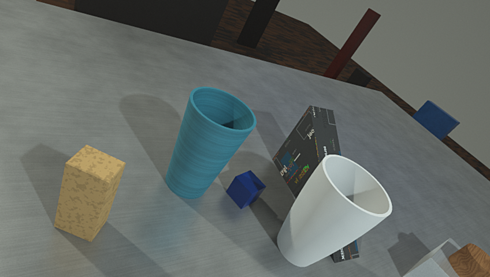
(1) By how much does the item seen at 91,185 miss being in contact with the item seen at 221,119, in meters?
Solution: 0.071
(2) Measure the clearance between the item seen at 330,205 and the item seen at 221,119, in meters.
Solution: 0.077
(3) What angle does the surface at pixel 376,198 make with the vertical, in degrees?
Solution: 2
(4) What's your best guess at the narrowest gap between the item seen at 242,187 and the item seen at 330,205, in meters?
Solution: 0.043
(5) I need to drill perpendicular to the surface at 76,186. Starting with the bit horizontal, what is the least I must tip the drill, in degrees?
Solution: 0
